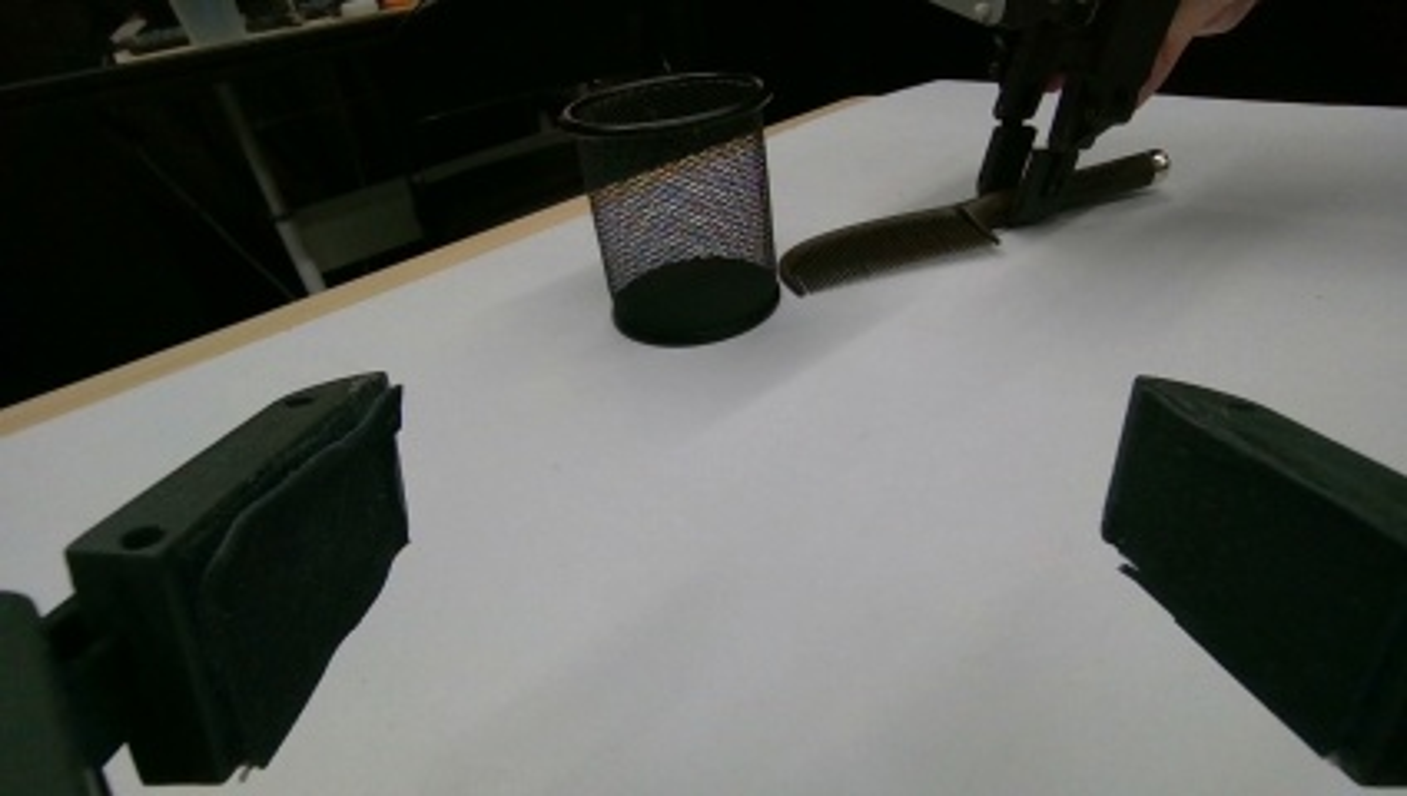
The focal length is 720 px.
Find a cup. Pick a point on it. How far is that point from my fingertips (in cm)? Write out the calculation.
Where the fingertips would meet: at (769, 439), depth ≈ 11.2 cm
Cup: at (671, 150), depth ≈ 28.3 cm
Ahead = object depth − fingertip depth = 28.3 − 11.2 = 17.1 cm
Right of the fingertips ≈ -2.2 cm
Down from the fingertips ≈ -10.4 cm
Total distance = √(ahead² + right² + down²) = √(17.1² + (-2.2)² + (-10.4)²) = 20.1 cm
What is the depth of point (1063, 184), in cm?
35.9
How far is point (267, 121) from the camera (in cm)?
139.3
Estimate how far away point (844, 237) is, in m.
0.386
